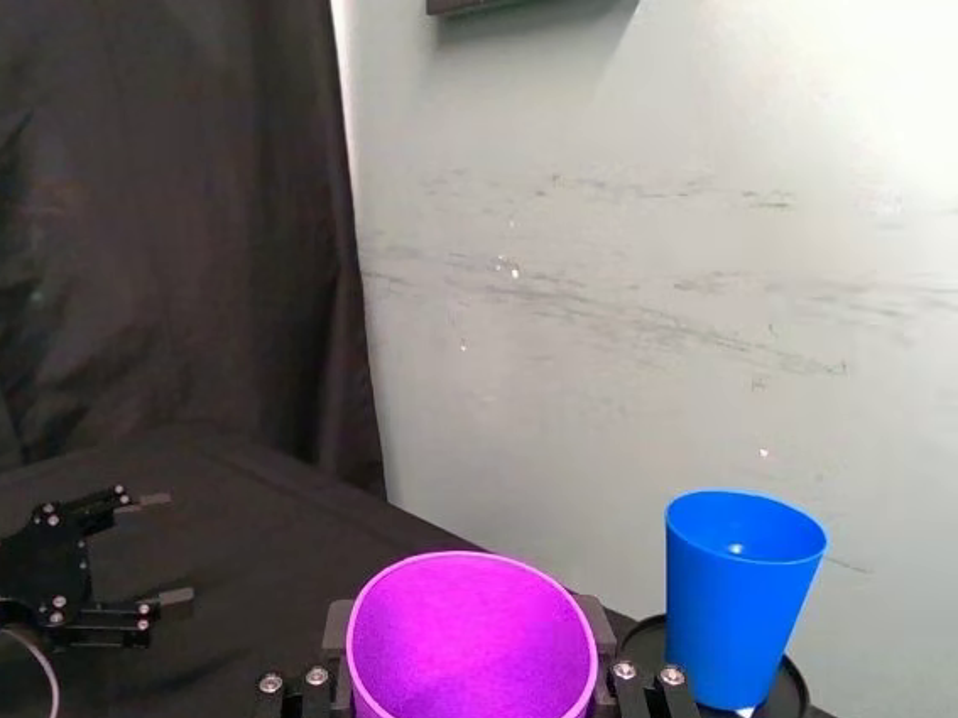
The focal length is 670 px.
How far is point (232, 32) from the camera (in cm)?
78.5
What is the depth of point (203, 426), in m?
0.847
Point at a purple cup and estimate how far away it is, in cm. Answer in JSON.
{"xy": [472, 649], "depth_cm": 16.5}
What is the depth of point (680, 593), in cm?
28.2
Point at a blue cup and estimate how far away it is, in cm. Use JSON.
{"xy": [715, 625], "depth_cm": 27.3}
